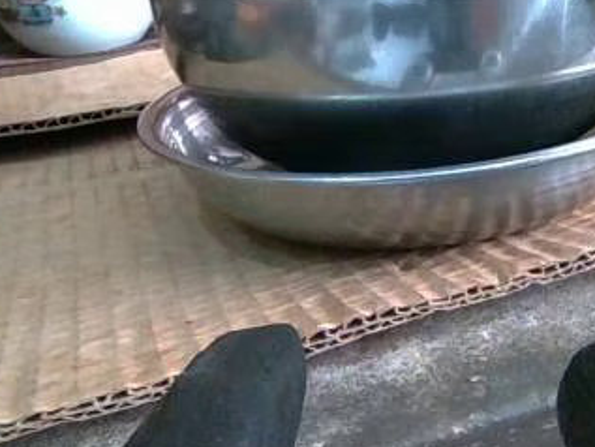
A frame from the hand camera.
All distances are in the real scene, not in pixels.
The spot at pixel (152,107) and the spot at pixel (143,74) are eighteen centimetres apart.
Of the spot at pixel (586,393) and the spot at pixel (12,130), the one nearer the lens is the spot at pixel (586,393).
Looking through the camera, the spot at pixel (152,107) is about twenty-four centimetres away.
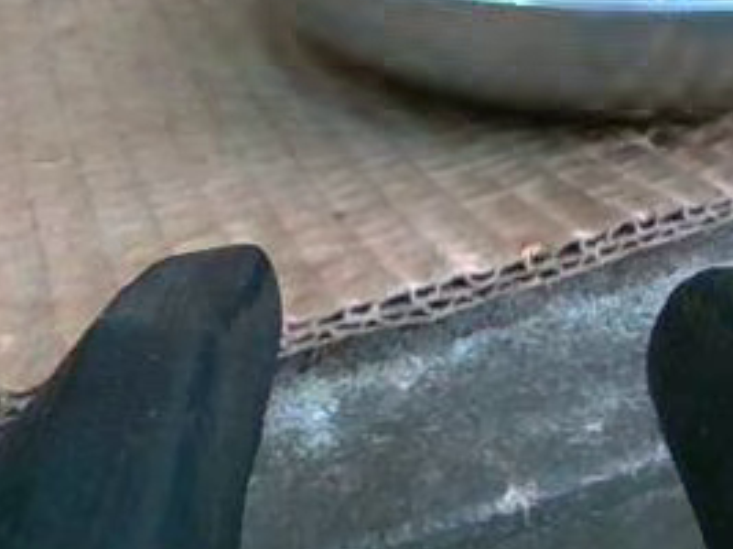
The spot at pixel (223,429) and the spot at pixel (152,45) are fifteen centimetres apart.
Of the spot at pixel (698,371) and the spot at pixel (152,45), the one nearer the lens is the spot at pixel (698,371).
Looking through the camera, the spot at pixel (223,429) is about eight centimetres away.
